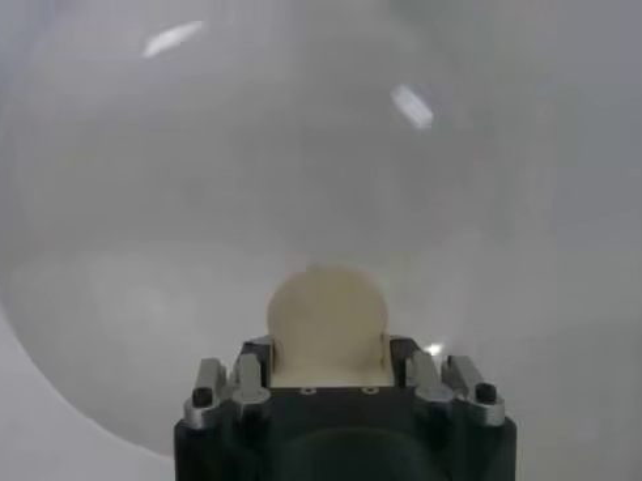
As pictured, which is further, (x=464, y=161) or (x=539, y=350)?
(x=539, y=350)

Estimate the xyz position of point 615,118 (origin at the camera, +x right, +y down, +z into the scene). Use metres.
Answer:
(0.230, -0.096, 0.344)

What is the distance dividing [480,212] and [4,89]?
31.7 centimetres

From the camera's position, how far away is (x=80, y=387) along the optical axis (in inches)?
9.85

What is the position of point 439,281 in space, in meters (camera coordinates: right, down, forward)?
(0.087, 0.030, 0.320)

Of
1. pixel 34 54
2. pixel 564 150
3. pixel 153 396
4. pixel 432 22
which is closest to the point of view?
pixel 34 54

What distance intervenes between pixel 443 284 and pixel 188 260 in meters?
0.182

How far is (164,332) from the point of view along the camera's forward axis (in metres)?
0.273

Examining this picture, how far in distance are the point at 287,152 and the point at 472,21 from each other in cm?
16.3

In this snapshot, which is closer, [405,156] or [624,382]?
[405,156]

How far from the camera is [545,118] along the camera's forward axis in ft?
1.080

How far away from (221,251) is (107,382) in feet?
0.344

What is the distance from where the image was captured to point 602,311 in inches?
14.30

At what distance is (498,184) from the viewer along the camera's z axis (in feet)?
1.065

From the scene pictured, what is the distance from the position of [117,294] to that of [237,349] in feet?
0.274

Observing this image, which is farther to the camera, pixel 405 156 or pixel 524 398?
pixel 524 398

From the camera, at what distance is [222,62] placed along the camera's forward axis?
0.869 ft

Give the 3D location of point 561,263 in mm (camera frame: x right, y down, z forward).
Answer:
(190, 18, 346)

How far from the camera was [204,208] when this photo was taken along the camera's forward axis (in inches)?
10.83

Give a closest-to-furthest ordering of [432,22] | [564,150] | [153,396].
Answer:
[153,396] → [432,22] → [564,150]

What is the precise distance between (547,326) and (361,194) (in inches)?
7.52

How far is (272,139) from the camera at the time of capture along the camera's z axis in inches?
11.05

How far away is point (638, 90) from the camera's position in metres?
0.346
